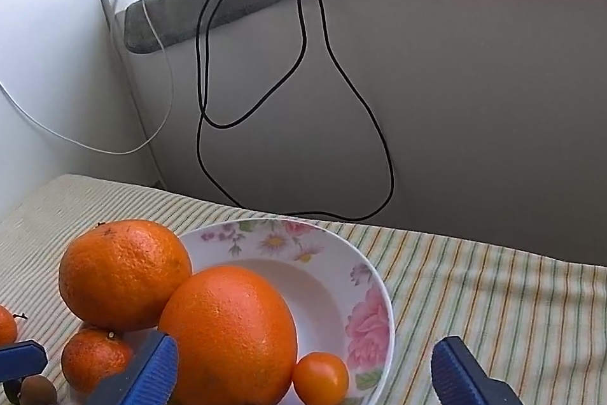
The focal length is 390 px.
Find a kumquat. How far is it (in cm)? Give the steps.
Location: (320, 380)
Endpoints: (295, 390), (348, 372)
Size in pixels = √((348 - 295)² + (390 - 372)²) = 56 px
True size ≈ 2.3 cm
Depth = focal length × true size / size in pixels = 390 × 2.3 / 56 = 16.0 cm
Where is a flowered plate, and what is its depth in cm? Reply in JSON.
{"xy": [363, 337], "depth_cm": 17.9}
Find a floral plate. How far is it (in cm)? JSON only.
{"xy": [373, 293], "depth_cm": 19.2}
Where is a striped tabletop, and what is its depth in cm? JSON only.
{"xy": [522, 356], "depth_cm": 17.5}
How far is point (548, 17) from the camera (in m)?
0.263
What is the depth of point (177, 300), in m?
0.167
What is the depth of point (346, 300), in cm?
20.3
